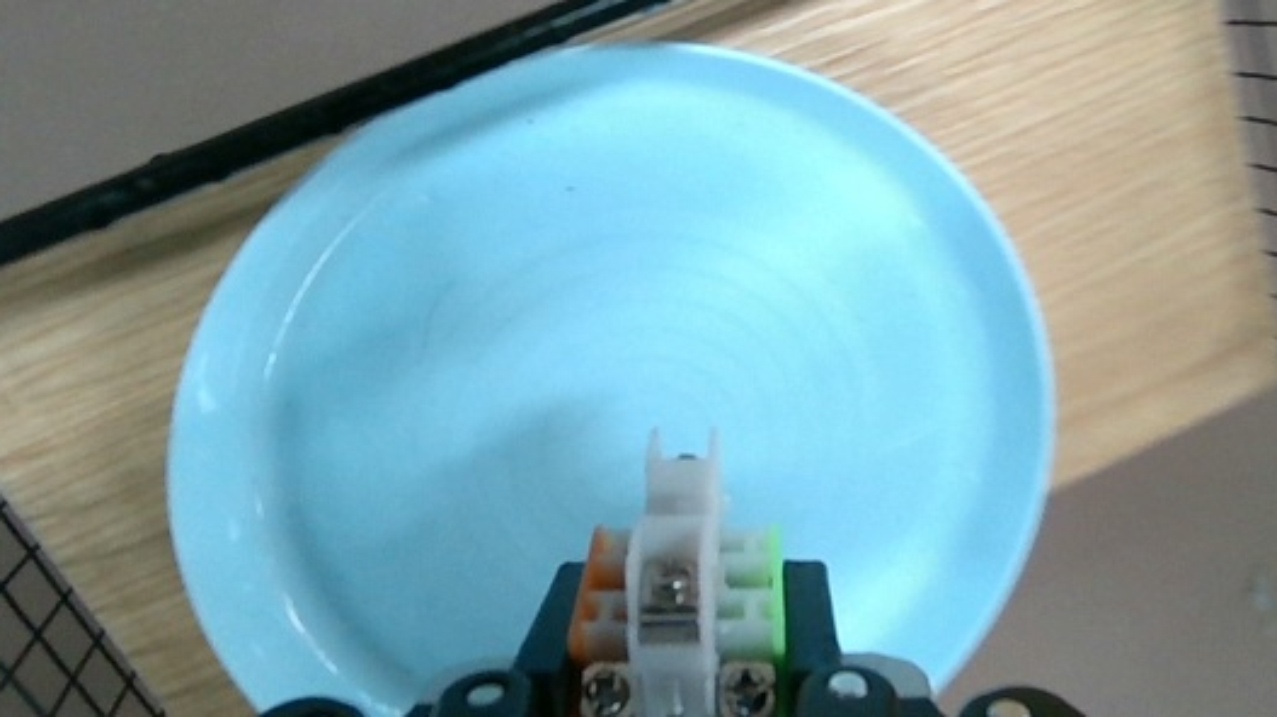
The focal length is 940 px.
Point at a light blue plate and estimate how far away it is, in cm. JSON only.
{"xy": [575, 325], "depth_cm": 25.6}
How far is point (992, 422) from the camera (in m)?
0.27
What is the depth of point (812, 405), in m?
0.27
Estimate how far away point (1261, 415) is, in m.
0.47
